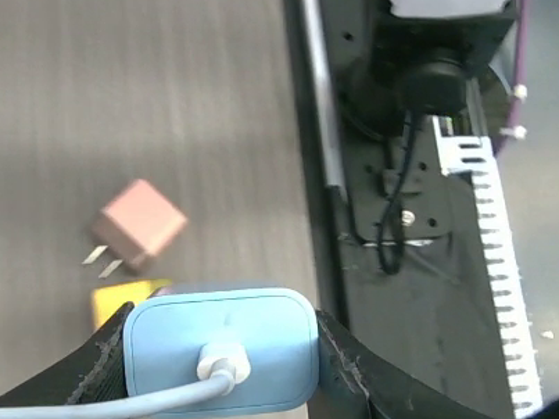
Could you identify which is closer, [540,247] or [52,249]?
[52,249]

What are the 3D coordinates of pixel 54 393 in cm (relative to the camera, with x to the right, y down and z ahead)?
(-3.6, 2.9, 8.2)

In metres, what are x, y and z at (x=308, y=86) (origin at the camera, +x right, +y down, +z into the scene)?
(0.020, -0.087, 0.400)

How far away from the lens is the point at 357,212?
0.37 m

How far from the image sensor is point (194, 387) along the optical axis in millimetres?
96

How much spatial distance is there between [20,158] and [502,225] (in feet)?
1.10

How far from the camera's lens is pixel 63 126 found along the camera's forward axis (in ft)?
1.15

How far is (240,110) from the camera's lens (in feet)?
1.26

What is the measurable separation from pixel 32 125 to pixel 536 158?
1.188 feet

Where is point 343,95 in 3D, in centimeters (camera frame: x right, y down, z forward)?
(4.4, -7.9, 38.8)

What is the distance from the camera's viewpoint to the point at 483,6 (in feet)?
0.79

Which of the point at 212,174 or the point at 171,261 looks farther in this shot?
the point at 212,174

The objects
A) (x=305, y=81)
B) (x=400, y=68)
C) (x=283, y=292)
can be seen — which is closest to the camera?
(x=283, y=292)

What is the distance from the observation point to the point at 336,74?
394 millimetres

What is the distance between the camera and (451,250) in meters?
0.39

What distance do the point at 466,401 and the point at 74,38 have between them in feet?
1.18

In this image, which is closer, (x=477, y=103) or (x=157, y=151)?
(x=157, y=151)

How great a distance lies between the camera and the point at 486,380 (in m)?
0.37

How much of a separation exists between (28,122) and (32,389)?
0.989ft

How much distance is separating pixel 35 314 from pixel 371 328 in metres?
0.21

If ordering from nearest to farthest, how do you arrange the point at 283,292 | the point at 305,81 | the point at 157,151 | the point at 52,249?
the point at 283,292, the point at 52,249, the point at 157,151, the point at 305,81

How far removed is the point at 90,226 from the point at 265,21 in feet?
0.64

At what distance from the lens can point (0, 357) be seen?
30.5 cm
